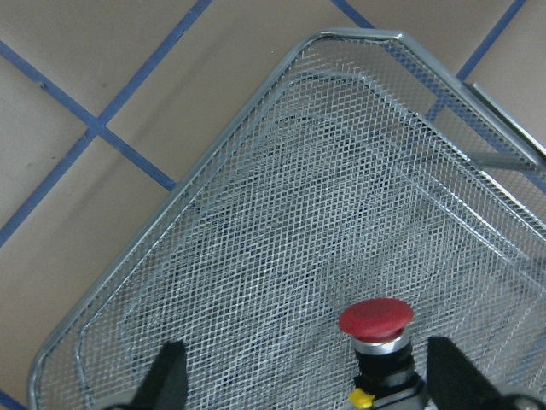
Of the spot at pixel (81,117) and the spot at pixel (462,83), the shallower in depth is the spot at pixel (462,83).
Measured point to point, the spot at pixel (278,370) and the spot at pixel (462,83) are 27.3 centimeters apart.
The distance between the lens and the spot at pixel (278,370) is 35.3 centimeters.
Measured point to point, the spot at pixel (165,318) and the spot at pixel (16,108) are 22.7 centimeters apart.
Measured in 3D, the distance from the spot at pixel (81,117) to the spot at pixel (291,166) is 19.4 centimeters.
